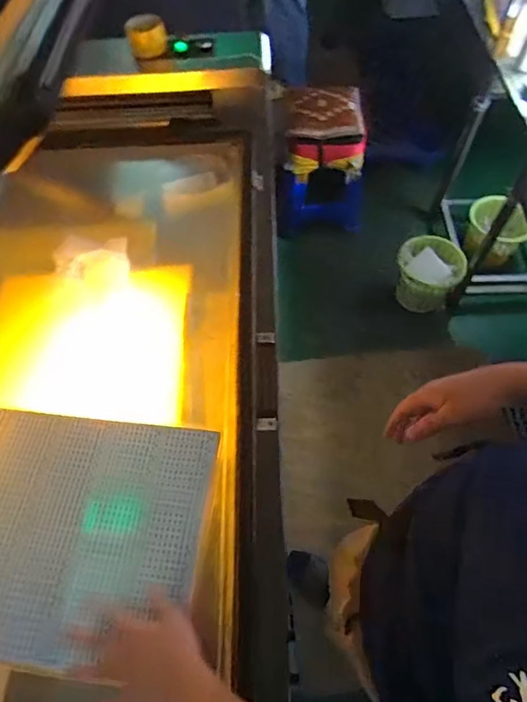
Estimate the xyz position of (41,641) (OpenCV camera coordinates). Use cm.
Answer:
(-28.3, 37.2, 58.0)

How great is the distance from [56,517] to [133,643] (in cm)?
22.5

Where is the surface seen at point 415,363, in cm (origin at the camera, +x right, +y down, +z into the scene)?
(55.1, 4.7, 164.4)

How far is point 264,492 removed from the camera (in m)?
0.713

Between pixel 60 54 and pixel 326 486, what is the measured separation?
1539 mm

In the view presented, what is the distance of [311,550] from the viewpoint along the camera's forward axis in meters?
1.295

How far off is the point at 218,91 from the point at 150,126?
7.78 inches

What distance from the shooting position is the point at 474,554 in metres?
0.514

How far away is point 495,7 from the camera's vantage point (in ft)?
6.157

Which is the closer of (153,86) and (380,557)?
(380,557)

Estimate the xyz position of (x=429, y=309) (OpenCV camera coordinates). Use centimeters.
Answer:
(67.8, -16.9, 185.5)

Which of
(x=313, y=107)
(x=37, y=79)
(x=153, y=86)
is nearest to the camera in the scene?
(x=153, y=86)

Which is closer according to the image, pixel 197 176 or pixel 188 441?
pixel 188 441

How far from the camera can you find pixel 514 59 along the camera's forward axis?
1.469 metres

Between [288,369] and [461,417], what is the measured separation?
1.039 meters

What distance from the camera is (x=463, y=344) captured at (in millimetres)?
1887

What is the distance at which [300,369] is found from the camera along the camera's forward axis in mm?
1573

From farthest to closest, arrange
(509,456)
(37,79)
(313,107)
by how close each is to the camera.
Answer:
(313,107), (37,79), (509,456)

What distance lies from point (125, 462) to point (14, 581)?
0.686 feet

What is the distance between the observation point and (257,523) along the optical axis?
691 mm

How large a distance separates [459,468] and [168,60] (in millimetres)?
1066

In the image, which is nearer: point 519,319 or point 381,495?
point 381,495

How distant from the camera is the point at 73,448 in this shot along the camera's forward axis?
28.10 inches
